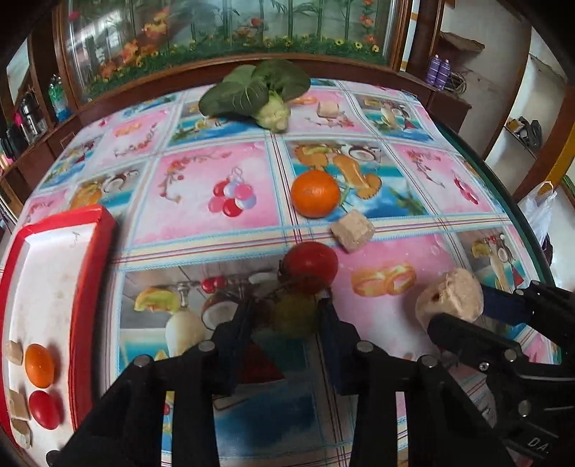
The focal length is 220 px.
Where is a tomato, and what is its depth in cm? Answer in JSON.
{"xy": [312, 263], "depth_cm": 11.0}
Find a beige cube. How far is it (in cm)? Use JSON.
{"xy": [352, 231], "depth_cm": 13.5}
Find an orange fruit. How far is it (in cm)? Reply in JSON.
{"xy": [314, 190], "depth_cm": 14.4}
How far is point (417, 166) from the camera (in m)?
0.221
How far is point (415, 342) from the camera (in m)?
0.115
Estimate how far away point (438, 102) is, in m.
0.819
